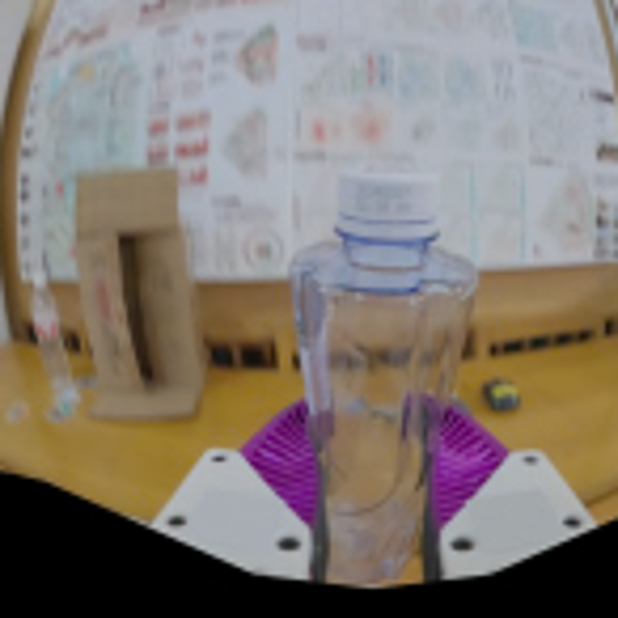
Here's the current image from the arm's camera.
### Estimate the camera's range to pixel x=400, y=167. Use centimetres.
68.5 centimetres

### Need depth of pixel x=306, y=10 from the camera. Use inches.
24.1 inches

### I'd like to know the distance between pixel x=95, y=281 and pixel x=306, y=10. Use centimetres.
69.9 centimetres

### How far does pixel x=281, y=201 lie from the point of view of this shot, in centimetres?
71.8 centimetres

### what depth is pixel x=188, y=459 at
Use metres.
0.477 metres

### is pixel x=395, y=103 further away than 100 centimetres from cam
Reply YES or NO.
NO

